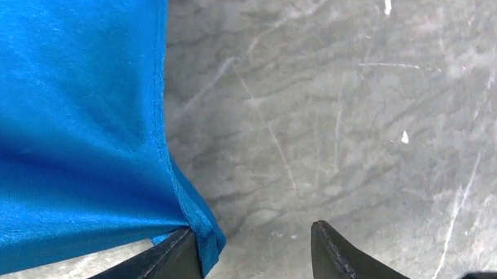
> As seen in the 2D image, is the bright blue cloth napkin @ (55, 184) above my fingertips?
yes
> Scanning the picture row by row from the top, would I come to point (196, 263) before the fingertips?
no
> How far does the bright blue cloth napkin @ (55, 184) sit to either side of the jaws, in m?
0.088 left
